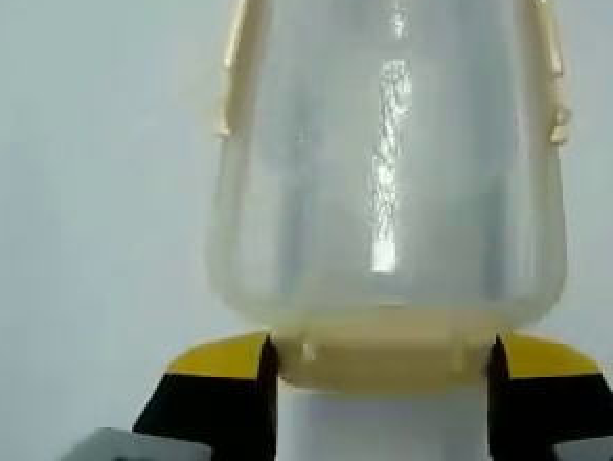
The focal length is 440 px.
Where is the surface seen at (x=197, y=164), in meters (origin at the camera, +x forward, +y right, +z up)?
(0.258, -0.065, 0.037)

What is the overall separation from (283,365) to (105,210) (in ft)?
0.64

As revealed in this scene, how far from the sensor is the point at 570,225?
0.21m

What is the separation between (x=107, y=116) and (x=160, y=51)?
5.8 centimetres

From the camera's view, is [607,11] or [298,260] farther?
[607,11]

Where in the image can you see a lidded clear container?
(386, 116)

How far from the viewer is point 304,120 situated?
198 mm

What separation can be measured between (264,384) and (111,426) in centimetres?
20.1

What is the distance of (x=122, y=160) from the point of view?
270 millimetres

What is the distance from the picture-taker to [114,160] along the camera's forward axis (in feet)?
0.89

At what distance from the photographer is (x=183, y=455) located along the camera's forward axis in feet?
0.22

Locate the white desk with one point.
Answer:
[15, 168]

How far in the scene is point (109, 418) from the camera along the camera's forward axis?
23.9 cm

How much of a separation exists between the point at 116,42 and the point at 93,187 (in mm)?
113

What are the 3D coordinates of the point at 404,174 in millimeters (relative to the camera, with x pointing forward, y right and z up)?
(189, 43, 24)

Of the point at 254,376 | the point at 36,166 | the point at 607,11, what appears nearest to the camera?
the point at 254,376

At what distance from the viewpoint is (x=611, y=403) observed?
69 millimetres

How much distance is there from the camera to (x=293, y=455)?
21.4cm

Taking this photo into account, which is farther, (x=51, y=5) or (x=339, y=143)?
(x=51, y=5)
